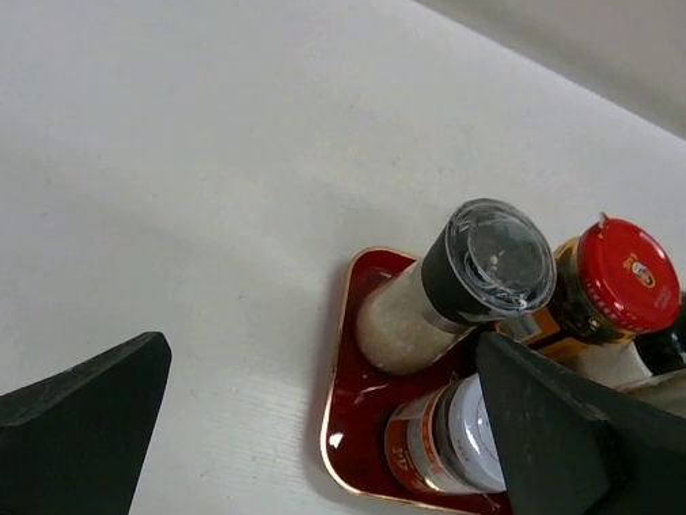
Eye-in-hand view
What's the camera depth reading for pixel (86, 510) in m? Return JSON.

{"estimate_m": 0.100}

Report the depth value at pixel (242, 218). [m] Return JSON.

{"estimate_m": 0.372}

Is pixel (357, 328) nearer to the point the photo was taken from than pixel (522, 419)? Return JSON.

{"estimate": false}

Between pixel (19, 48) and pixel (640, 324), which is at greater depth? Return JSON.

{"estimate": "pixel (19, 48)"}

